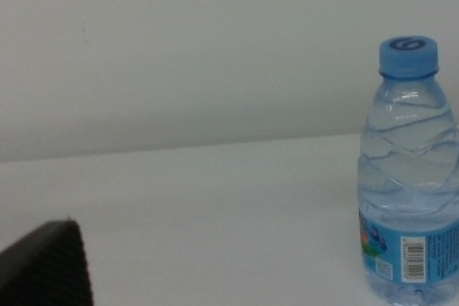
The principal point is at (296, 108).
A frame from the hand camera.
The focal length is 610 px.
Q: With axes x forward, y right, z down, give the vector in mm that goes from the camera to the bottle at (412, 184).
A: (331, 63, 41)
